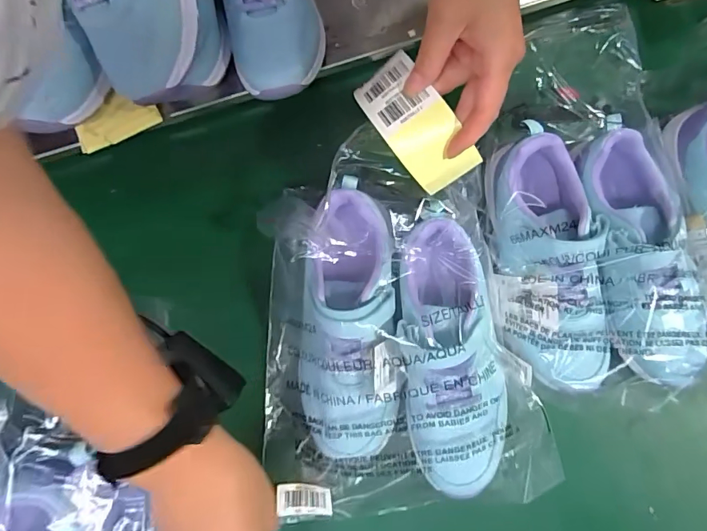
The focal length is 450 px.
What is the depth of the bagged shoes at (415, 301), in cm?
37.9
